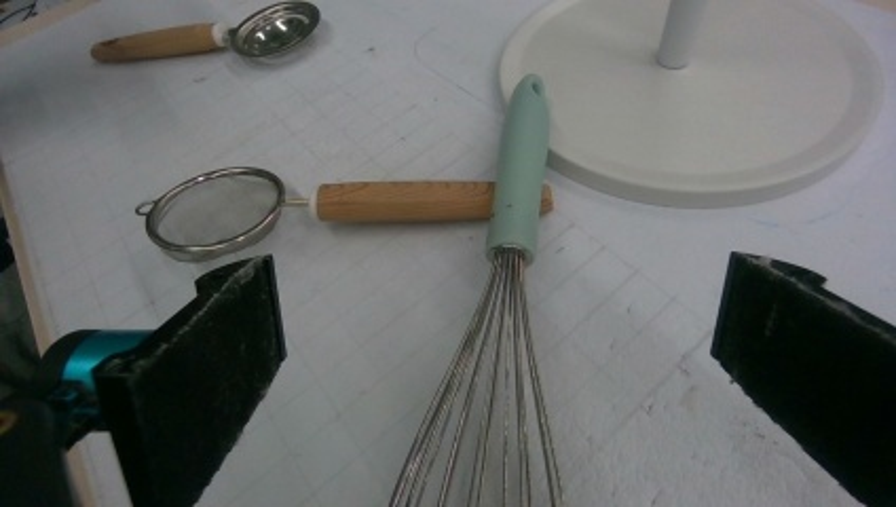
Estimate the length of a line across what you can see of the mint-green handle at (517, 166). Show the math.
Actual size ≈ 2.1 cm
Opposite edges: (500, 164), (543, 170)
Size in the image = √((543 − 500)² + (170 − 164)²) = 43 px
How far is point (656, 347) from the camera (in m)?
0.19
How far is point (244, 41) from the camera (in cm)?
35.8
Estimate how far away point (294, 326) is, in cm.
22.1
